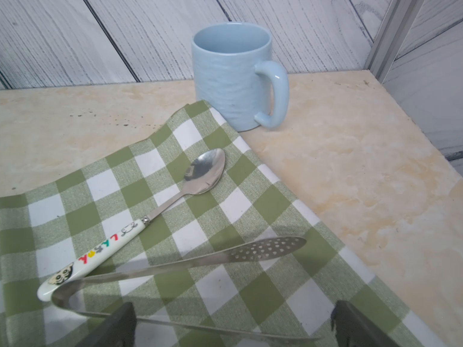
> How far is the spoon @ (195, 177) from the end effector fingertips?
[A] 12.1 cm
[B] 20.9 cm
[A]
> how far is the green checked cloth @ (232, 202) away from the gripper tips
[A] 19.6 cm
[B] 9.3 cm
[B]
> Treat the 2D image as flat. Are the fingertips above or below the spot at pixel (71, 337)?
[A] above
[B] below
[A]
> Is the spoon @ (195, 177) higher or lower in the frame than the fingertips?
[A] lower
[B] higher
[B]
